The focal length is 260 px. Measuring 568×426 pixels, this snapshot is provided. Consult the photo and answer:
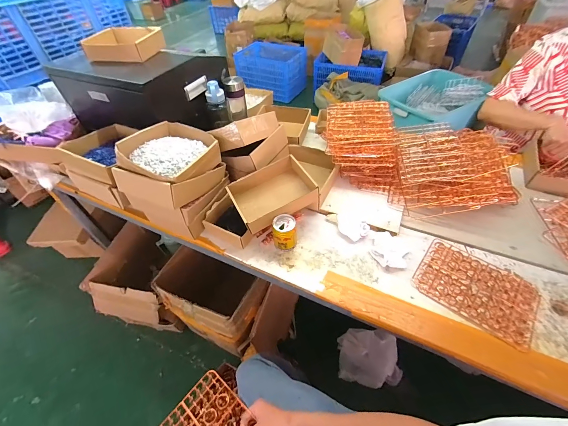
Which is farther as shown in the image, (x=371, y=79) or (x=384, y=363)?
(x=371, y=79)

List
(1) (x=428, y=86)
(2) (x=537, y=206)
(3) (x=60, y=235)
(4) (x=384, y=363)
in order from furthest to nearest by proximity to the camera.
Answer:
(1) (x=428, y=86) > (3) (x=60, y=235) > (4) (x=384, y=363) > (2) (x=537, y=206)

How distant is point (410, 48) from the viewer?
2219 mm

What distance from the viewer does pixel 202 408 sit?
0.54 meters

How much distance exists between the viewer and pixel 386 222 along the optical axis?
0.72 meters

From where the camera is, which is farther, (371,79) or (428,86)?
(371,79)

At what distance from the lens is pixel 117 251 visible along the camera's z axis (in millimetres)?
1096

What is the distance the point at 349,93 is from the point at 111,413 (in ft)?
7.52

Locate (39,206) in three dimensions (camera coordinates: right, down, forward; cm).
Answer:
(-163.9, -4.5, 173.0)

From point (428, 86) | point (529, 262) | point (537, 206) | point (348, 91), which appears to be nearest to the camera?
point (529, 262)

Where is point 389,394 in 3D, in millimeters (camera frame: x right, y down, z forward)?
(377, 651, 927)

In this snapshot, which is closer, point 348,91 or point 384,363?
point 384,363

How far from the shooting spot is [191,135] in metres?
0.77

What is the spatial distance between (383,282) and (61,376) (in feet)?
4.45

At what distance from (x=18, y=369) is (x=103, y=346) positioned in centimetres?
34.8

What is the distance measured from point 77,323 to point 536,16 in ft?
11.01

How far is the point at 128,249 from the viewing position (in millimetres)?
1137

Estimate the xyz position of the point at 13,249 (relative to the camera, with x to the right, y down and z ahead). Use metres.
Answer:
(-1.544, 0.208, 1.471)

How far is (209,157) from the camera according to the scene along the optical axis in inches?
27.13

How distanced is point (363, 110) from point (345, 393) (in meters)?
1.02

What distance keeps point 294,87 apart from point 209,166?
1.94m

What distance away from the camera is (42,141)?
825 millimetres

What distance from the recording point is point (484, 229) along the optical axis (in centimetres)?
69.3
